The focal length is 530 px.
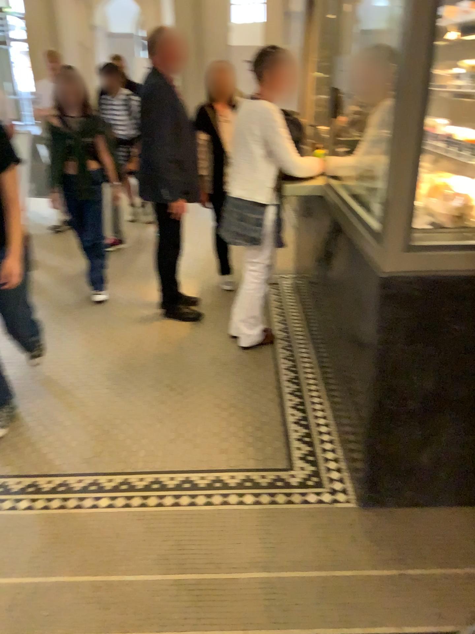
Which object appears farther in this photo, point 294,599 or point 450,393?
point 450,393

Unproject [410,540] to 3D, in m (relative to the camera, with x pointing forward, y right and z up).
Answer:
(1.86, 0.61, -0.79)

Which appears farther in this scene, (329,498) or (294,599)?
(329,498)

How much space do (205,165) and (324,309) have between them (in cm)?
161

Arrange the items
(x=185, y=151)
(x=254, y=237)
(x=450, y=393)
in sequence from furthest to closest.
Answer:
(x=185, y=151)
(x=254, y=237)
(x=450, y=393)

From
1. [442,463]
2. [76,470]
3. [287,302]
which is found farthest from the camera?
[287,302]

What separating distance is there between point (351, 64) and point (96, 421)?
82.6 inches

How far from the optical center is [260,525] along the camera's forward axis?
193 cm

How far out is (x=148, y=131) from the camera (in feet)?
10.2

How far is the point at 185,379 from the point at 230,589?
1.34 meters

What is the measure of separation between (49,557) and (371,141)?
7.62ft

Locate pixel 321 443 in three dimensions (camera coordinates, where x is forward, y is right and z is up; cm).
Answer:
(233, 37, -57)

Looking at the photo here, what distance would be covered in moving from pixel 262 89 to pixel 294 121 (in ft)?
0.91

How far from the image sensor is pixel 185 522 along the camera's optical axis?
1.95 metres

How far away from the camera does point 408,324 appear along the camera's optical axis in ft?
5.57

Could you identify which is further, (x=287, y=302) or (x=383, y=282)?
(x=287, y=302)

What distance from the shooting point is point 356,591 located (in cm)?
167

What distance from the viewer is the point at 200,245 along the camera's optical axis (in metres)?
4.72

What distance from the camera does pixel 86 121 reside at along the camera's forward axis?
3.86 meters

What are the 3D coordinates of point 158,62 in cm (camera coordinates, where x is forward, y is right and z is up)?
(310, -47, 149)

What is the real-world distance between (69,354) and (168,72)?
179 centimetres

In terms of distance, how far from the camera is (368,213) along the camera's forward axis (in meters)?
1.96

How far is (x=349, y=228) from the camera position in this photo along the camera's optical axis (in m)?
1.95
